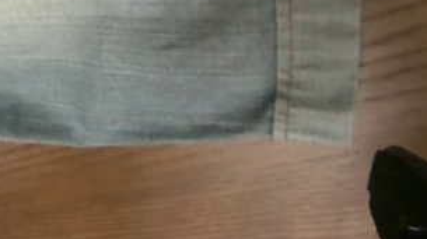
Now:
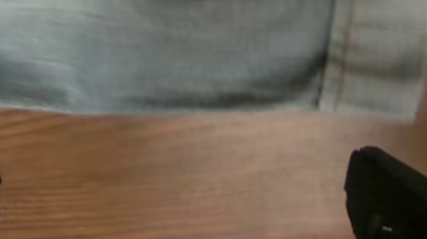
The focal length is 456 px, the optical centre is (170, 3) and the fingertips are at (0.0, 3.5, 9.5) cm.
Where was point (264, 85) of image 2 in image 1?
[228, 118]
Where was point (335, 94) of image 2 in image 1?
[284, 124]
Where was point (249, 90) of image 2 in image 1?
[216, 122]
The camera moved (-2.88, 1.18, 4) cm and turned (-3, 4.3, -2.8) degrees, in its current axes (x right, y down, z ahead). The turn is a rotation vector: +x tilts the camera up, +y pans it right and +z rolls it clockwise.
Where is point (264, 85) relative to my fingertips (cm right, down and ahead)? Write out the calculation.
In image 1: (228, 118)
Lens distortion: small
Corrected for the turn = (228, 118) rotated by (3, -4.3, 2.8) degrees = (188, 94)
Parallax in x = 188 - 264 = -76 px
Pixels from centre = 188 - 170 = 18 px
Depth = (focal length · move right - pixels from centre · move ahead) / parallax = (456 · (-2.88) - 18 · 4) / (-76) = (-1313.28 - 72) / (-76) = -1385.28 / (-76) = 18.2 cm
Right of the camera = (x - centre x) · depth / focal length = (264 - 170) · 18.2 / 456 = 3.8 cm
Down from the camera = (y - centre y) · depth / focal length = (85 - 3) · 18.2 / 456 = 3.3 cm
Offset = (right, down, depth) - fingertips = (3.8, 3.3, 18.2) - (0.0, 3.5, 9.5) = (3.8, -0.2, 8.7) cm
Would closing now pinch that exact spot? no
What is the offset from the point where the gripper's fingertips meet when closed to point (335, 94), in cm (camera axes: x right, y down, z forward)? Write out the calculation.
In image 1: (284, 124)
Lens distortion: small
Corrected for the turn = (284, 124) rotated by (3, -4.3, 2.8) degrees = (242, 102)
Parallax in x = 242 - 335 = -93 px
Pixels from centre = 242 - 170 = 72 px
Depth = (focal length · move right - pixels from centre · move ahead) / parallax = (456 · (-2.88) - 72 · 4) / (-93) = (-1313.28 - 288) / (-93) = -1601.28 / (-93) = 17.2 cm
Right of the camera = (x - centre x) · depth / focal length = (335 - 170) · 17.2 / 456 = 6.2 cm
Down from the camera = (y - centre y) · depth / focal length = (94 - 3) · 17.2 / 456 = 3.4 cm
Offset = (right, down, depth) - fingertips = (6.2, 3.4, 17.2) - (0.0, 3.5, 9.5) = (6.2, -0.1, 7.7) cm
Would closing now pinch that exact spot? no
